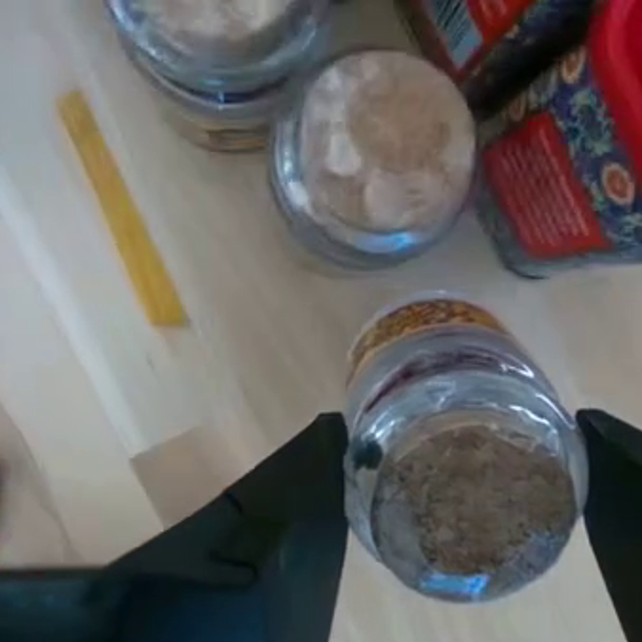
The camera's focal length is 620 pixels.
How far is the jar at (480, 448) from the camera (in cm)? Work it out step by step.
Physical size ~ 3.5 cm
Edge pixels: (350, 448), (584, 448)
Apparent size = 584 - 350 = 234 px
Distance = focal length * physical size / apparent size = 620 * 3.5 / 234 = 9.3 cm
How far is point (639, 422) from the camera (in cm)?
18.4
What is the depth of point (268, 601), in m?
0.06
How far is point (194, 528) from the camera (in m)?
0.07
